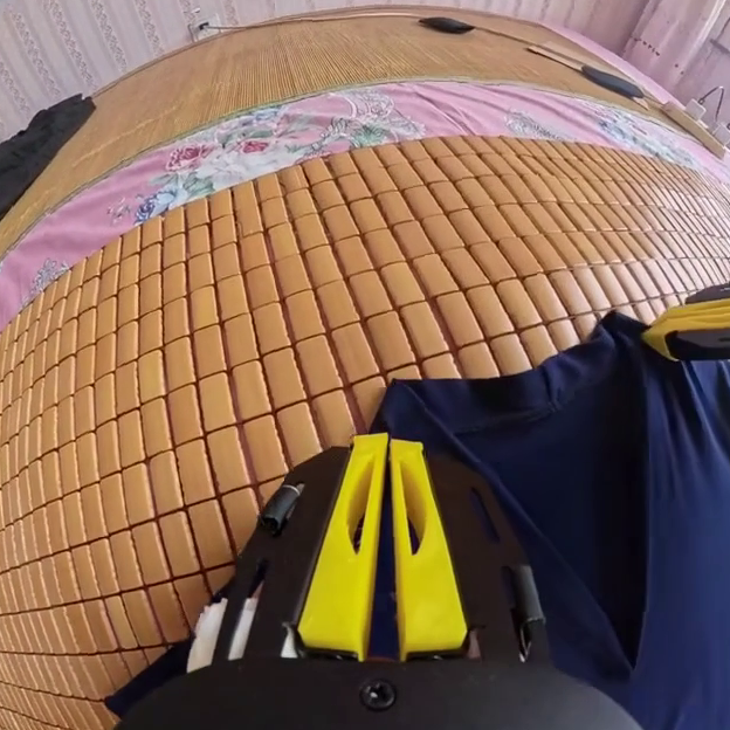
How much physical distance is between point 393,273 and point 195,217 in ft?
0.60

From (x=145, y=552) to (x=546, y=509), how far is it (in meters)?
0.24

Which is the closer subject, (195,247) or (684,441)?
(684,441)

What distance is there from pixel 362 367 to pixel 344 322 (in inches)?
1.28

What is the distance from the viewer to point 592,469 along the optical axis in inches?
6.23

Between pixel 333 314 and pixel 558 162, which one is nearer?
pixel 333 314

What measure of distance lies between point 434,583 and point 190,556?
0.15 meters

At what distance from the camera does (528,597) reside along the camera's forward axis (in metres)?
0.06

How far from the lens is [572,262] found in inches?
8.63

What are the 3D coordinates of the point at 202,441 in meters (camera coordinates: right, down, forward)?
(-0.095, 0.041, 0.177)

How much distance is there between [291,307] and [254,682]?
19.8 cm

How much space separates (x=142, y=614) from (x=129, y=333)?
19.0 centimetres

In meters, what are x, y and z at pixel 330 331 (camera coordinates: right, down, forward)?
(-0.021, -0.021, 0.202)

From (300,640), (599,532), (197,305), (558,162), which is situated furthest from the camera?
(558,162)

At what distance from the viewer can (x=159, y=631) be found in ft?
0.42

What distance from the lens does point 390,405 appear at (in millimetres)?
174

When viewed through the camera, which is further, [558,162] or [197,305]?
[558,162]

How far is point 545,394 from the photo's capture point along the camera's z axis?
0.17m

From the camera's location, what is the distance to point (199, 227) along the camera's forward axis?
0.25 m

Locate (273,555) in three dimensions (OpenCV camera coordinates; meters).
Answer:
(-0.023, 0.044, 0.068)

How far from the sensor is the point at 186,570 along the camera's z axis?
0.14m

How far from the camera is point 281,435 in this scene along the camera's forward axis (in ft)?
0.58

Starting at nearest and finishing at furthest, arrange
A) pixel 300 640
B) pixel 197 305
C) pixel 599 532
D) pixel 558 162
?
pixel 300 640 < pixel 599 532 < pixel 197 305 < pixel 558 162
